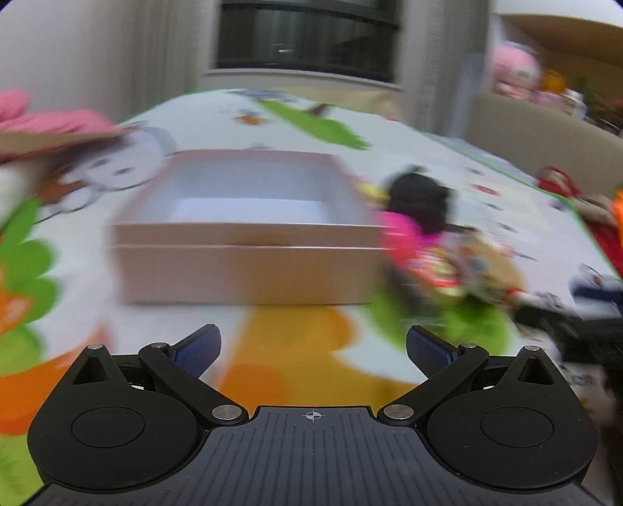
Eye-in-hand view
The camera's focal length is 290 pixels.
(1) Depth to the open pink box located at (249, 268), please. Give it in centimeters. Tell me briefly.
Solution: About 19 cm from the camera.
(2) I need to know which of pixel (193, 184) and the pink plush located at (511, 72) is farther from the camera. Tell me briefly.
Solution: It's the pink plush located at (511, 72).
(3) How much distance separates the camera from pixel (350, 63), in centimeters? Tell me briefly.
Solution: That's 184 cm.
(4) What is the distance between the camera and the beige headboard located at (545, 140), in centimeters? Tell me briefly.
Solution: I'd estimate 87 cm.
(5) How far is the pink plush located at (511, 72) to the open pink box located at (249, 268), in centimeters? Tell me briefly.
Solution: ~168 cm
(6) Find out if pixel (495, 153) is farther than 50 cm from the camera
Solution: Yes.
